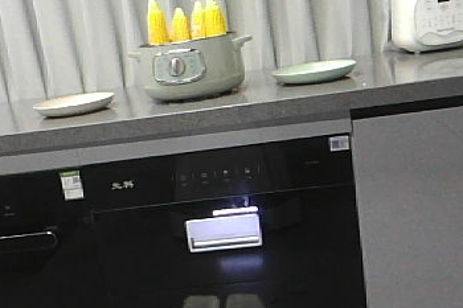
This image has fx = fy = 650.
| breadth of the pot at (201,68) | 12.6 centimetres |
